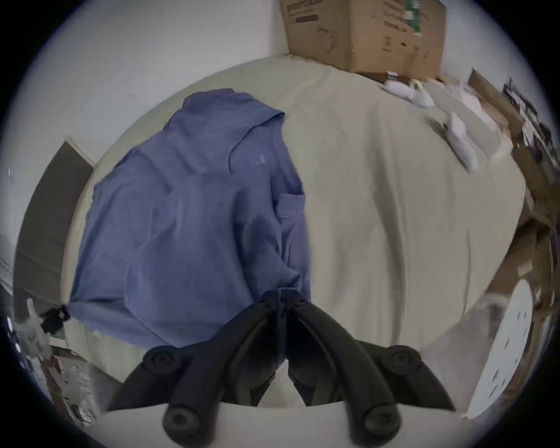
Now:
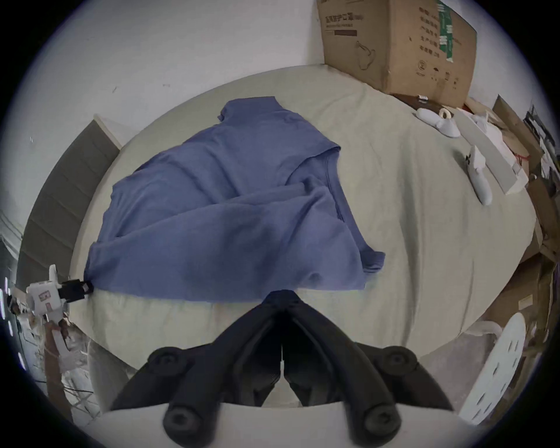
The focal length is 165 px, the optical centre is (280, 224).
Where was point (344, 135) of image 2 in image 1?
[303, 113]
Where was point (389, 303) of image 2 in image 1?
[370, 291]
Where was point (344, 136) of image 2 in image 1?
[304, 114]
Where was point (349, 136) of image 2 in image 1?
[310, 113]
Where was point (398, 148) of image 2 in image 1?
[365, 121]
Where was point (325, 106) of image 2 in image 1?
[285, 90]
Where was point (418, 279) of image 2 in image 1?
[402, 259]
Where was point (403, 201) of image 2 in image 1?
[374, 174]
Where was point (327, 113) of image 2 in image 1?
[287, 96]
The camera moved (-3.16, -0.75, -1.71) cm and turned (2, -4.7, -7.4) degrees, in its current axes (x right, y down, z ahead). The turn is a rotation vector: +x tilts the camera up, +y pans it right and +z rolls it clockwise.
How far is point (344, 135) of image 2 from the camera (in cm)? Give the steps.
Match in image 1: (303, 113)
Lens distortion: too large to triangulate
Depth ≈ 25.8 cm
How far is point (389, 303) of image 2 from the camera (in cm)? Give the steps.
Match in image 1: (370, 291)
Lens distortion: too large to triangulate
Depth ≈ 13.4 cm
